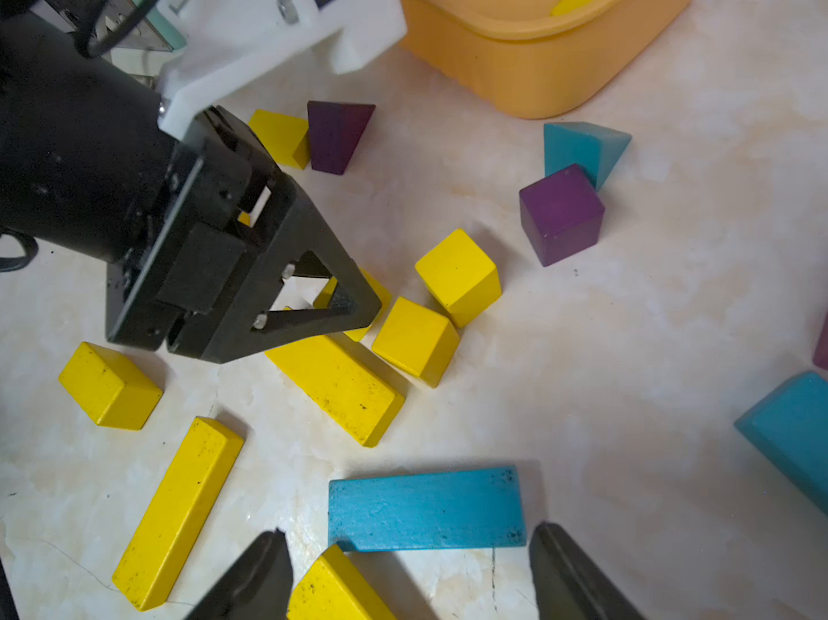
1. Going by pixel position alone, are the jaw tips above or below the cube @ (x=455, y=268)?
Below.
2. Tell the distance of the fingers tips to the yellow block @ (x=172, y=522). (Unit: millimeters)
About 180 mm.
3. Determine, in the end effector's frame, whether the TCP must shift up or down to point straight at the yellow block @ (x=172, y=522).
Down.
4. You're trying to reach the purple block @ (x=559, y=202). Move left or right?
Right.
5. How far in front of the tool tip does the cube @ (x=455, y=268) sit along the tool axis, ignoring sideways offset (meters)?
About 0.119 m.
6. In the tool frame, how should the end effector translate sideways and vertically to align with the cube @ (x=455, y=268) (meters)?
Right 0.021 m and up 0.029 m.
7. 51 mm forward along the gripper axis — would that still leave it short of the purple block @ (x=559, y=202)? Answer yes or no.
Yes.
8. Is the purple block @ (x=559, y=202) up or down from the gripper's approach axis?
Up.
